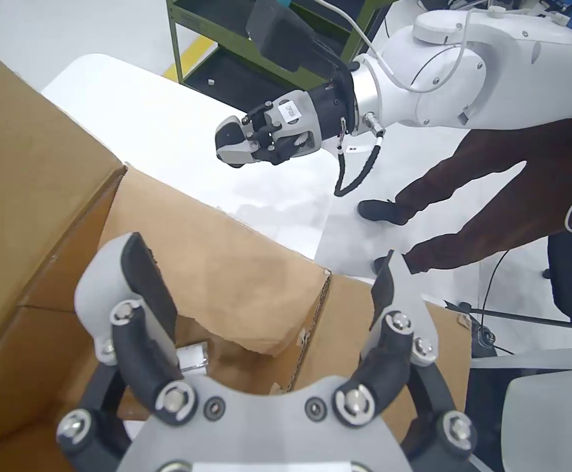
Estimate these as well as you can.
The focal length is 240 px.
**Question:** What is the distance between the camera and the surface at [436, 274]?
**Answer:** 123.2 centimeters

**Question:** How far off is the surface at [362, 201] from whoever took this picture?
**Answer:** 120.7 centimeters

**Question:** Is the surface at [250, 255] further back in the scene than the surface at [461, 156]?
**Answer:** no

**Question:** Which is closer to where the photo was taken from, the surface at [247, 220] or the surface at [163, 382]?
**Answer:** the surface at [163, 382]

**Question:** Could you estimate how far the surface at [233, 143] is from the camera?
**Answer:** 28.1 centimeters

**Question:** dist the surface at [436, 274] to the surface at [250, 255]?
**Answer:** 128.7 centimeters

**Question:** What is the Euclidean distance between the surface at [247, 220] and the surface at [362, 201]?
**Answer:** 92.0 centimeters

